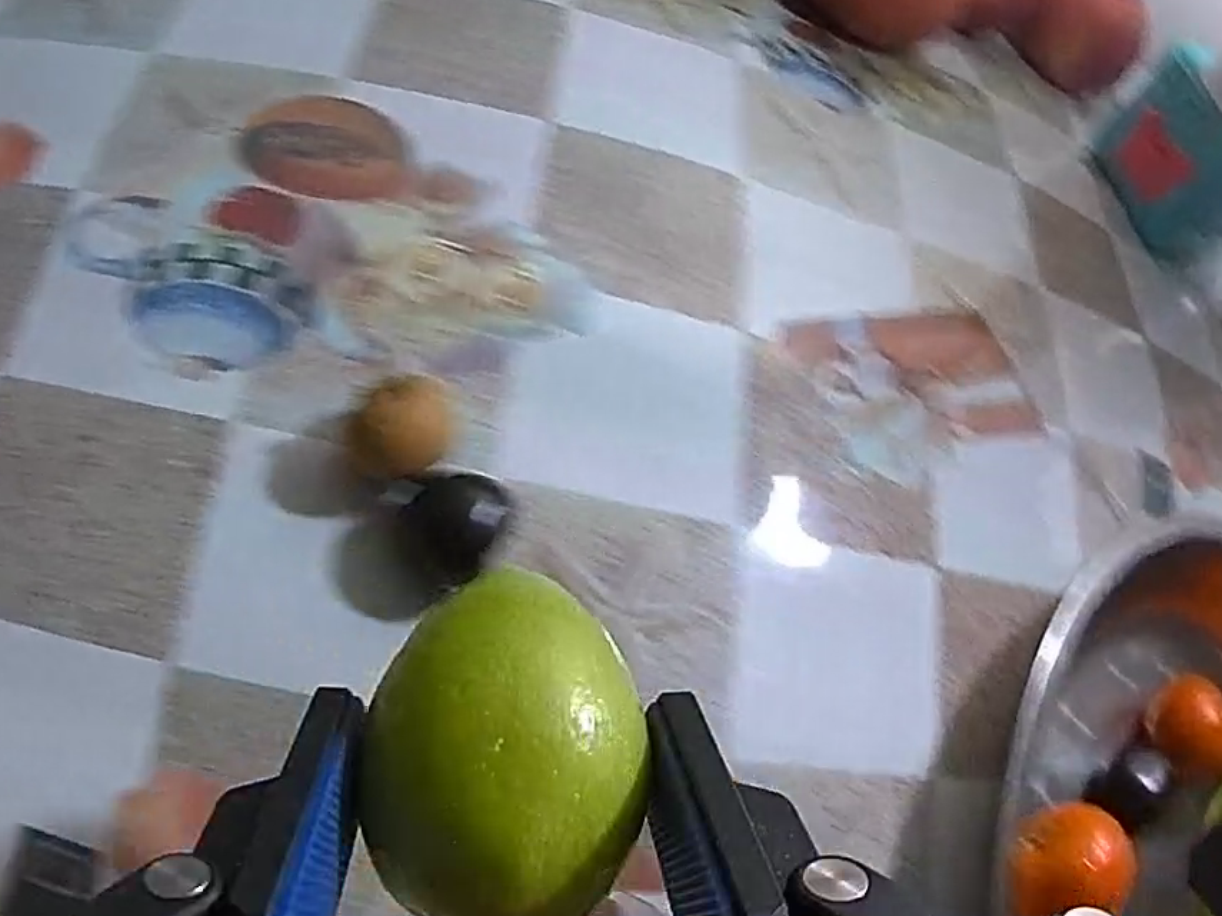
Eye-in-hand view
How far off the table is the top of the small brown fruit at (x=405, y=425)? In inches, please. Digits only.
0.8
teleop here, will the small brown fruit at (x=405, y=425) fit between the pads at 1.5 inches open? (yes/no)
yes
